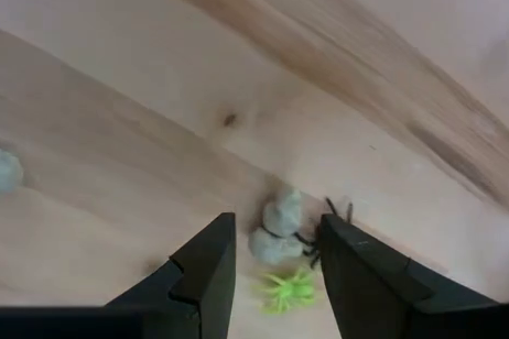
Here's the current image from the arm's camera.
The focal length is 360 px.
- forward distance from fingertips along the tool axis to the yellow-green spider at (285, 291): 25 mm.
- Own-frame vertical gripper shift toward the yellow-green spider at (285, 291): Down.
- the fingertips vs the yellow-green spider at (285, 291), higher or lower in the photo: Higher.
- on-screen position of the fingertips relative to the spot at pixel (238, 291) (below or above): Above.
